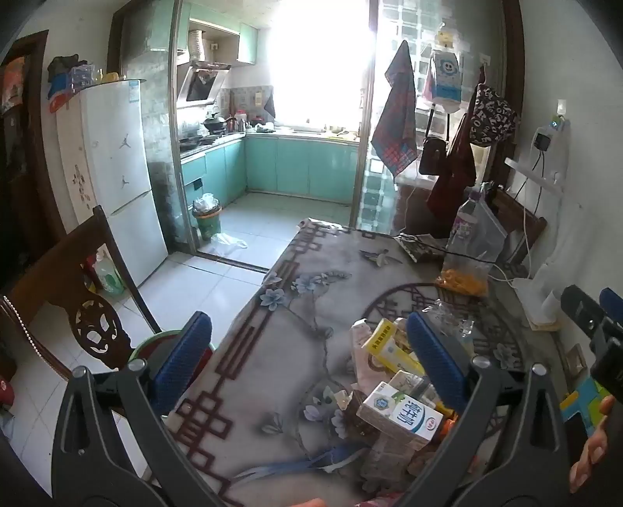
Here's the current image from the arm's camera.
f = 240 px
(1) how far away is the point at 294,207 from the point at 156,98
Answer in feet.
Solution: 6 ft
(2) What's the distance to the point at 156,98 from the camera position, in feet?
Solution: 4 ft
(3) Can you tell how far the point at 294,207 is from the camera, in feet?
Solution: 9 ft
